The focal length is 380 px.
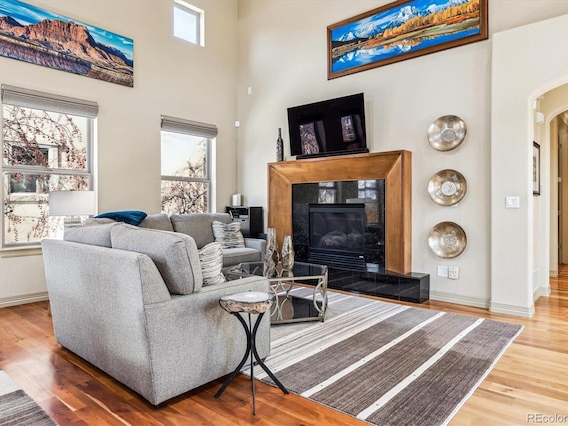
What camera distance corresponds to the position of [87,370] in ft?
8.14

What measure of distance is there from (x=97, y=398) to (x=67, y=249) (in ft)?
3.27

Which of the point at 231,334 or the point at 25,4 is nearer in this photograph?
the point at 231,334

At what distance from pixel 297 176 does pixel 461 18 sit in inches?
106

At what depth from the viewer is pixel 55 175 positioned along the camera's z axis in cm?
454

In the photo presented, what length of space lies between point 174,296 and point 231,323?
43 cm

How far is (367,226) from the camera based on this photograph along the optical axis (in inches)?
192

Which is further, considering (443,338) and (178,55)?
(178,55)

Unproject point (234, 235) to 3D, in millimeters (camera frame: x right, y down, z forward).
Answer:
(-702, 318, 5397)

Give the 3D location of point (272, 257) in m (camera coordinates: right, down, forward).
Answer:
(-0.12, 0.44, 3.79)

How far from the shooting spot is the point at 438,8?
439 cm

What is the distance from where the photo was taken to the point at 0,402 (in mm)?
2057

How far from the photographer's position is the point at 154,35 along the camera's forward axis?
5401 mm

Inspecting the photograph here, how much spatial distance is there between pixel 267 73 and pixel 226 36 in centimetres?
106

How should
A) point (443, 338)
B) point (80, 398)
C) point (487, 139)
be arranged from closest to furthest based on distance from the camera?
point (80, 398), point (443, 338), point (487, 139)

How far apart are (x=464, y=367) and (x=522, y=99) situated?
8.68ft

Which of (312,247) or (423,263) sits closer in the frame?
(423,263)

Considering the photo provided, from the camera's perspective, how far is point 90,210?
389 centimetres

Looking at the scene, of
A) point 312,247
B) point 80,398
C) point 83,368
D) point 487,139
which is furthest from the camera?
point 312,247

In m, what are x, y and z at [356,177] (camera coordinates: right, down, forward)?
(0.93, -0.46, 4.96)

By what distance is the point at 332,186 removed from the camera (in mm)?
5213

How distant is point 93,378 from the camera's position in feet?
7.76

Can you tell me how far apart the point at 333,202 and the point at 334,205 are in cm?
4
